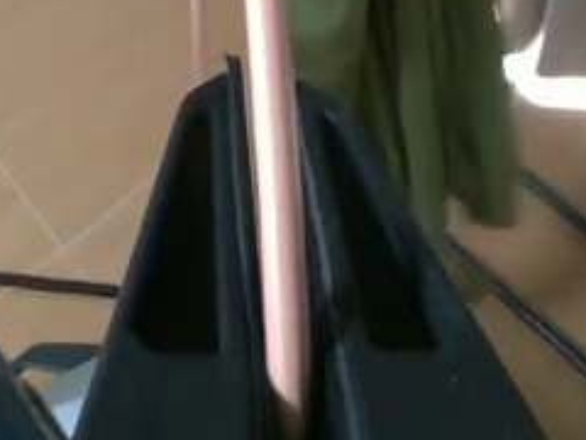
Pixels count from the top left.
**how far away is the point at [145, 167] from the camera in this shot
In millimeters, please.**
around 1356 millimeters

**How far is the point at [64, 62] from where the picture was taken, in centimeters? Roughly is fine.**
around 148 centimeters

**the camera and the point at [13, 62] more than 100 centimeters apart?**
yep

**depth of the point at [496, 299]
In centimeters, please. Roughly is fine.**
around 110 centimeters

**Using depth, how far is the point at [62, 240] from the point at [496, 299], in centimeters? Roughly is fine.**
around 69 centimeters

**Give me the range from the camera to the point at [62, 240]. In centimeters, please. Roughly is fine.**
around 132 centimeters

